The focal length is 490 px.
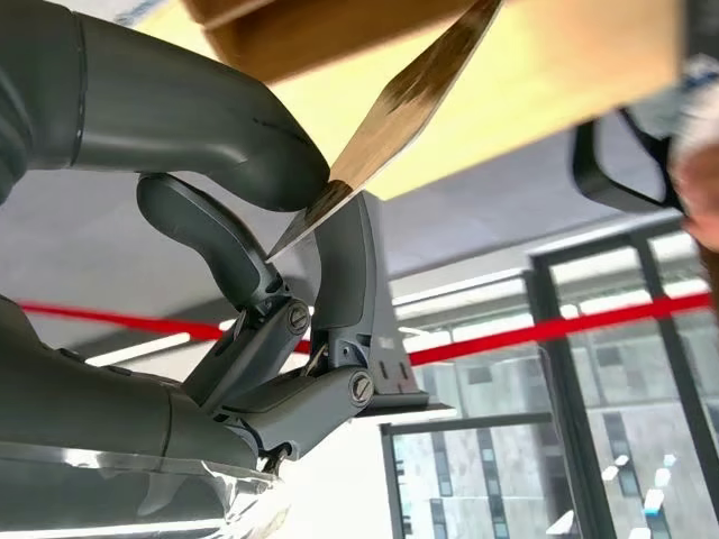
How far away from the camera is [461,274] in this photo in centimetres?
365.6

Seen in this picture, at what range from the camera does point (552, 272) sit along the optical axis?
3.62 m

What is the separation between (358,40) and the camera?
8.70 inches

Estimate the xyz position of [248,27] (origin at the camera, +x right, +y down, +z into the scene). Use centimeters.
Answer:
(-5.7, -12.5, 24.5)

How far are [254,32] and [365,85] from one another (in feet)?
0.74

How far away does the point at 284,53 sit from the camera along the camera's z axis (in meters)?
0.23

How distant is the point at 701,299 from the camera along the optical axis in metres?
1.25

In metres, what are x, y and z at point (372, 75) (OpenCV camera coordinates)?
(0.011, -0.175, 0.442)

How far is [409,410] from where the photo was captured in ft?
4.12

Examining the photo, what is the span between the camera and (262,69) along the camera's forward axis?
0.24 metres

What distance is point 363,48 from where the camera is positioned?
0.22 meters

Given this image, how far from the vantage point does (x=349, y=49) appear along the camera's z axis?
222 millimetres

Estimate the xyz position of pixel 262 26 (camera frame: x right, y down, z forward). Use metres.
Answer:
(-0.049, -0.123, 0.243)
